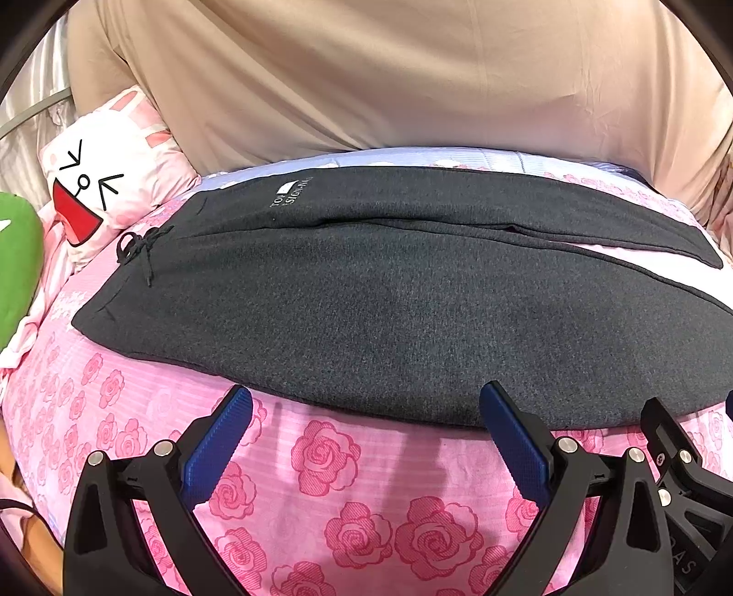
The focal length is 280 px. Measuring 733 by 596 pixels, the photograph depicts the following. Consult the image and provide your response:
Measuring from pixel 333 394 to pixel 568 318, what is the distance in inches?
6.08

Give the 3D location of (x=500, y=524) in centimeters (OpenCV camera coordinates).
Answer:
(6.2, 10.2, 9.2)

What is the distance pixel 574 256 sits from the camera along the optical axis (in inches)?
7.39

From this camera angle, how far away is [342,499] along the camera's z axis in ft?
0.367

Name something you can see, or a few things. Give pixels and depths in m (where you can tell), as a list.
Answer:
- pink rose-print bedsheet (347, 486): 0.117 m
- beige sheet (390, 77): 0.311 m
- green plush (18, 271)
- pink cartoon-face pillow (101, 179)

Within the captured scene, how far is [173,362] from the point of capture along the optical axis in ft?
0.541

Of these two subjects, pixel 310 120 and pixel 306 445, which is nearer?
pixel 306 445

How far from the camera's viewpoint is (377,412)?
0.449 ft

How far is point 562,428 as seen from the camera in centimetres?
11.1

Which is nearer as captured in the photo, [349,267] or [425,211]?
[349,267]

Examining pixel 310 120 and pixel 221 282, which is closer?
pixel 221 282

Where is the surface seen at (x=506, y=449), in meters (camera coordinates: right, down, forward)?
(0.050, 0.052, 0.083)

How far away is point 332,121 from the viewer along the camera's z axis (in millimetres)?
415

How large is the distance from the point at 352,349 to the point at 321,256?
92mm

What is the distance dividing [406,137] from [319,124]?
0.155 m

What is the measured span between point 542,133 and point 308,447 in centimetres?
53.1

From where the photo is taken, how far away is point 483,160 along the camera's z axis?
390 millimetres

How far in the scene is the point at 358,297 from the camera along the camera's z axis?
0.186m
